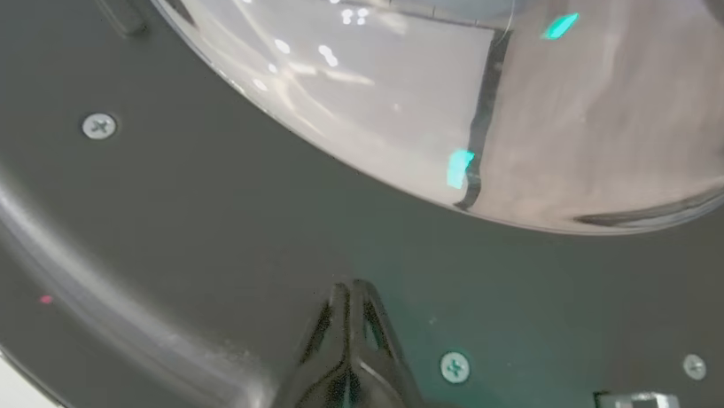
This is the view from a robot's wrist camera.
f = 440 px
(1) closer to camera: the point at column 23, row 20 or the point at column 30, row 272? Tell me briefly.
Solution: the point at column 30, row 272
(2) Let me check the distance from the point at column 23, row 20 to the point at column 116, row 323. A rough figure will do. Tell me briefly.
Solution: ~85 mm
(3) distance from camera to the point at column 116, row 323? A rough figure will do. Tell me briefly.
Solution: Roughly 89 mm from the viewpoint.
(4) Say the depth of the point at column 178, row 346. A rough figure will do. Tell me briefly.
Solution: Maybe 89 mm.
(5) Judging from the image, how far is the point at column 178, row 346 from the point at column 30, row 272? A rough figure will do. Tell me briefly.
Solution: ~36 mm
